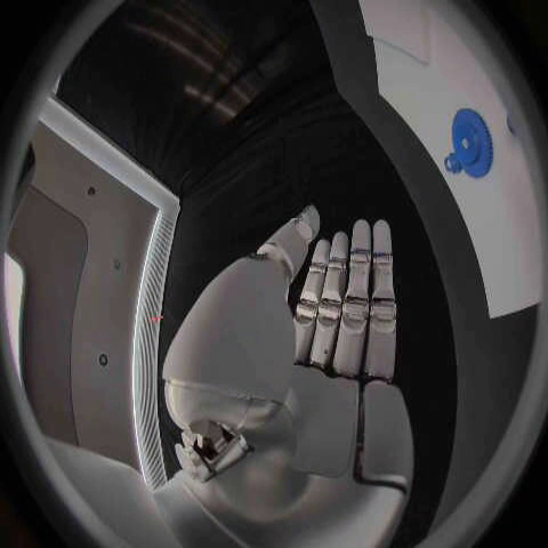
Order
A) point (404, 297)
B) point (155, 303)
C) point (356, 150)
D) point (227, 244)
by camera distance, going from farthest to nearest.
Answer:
point (155, 303) > point (227, 244) > point (356, 150) > point (404, 297)

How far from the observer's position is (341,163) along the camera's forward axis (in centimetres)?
67.3

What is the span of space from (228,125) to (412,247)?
1.381m

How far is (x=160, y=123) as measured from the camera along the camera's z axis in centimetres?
88.4

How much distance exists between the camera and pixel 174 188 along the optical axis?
4.850 ft

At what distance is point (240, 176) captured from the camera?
3.437ft

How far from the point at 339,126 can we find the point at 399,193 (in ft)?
1.597

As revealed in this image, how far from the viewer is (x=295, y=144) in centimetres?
84.4

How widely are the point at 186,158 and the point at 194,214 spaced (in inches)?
18.36

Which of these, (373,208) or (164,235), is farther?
(164,235)

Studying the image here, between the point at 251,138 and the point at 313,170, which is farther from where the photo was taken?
the point at 251,138

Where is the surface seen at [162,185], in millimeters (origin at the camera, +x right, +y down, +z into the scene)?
(-1293, -815, 1392)

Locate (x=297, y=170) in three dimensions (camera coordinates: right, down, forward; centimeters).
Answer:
(12.3, -47.2, 80.2)

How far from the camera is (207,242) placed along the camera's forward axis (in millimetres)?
1114

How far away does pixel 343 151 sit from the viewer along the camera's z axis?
678 mm

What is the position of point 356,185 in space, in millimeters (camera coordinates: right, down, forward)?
(378, -332, 621)

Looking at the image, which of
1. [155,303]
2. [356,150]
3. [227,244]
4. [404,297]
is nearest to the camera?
[404,297]

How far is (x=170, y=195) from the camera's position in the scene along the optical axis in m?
1.475

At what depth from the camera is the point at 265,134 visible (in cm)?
100.2

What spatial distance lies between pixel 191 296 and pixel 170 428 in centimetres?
113.7

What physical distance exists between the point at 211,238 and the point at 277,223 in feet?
1.862

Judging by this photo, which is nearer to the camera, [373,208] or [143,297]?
[373,208]

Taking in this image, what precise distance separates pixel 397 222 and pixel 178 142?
168.8 centimetres
